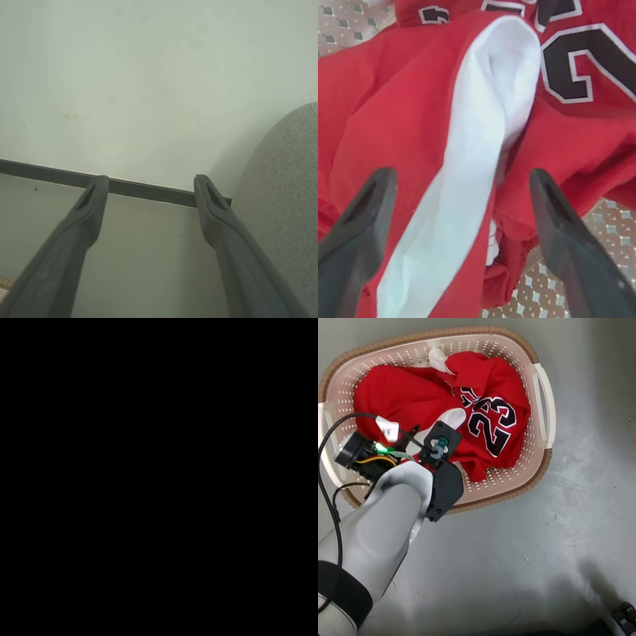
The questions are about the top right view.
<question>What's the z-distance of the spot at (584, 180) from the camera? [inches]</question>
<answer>The camera is 5.8in from the spot at (584, 180).</answer>
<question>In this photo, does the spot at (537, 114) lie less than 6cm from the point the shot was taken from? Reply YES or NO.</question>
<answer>NO.</answer>
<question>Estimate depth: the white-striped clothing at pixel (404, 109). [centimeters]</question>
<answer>Looks like 12.6cm.</answer>
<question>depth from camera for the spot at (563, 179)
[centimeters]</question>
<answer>Roughly 13.8cm.</answer>
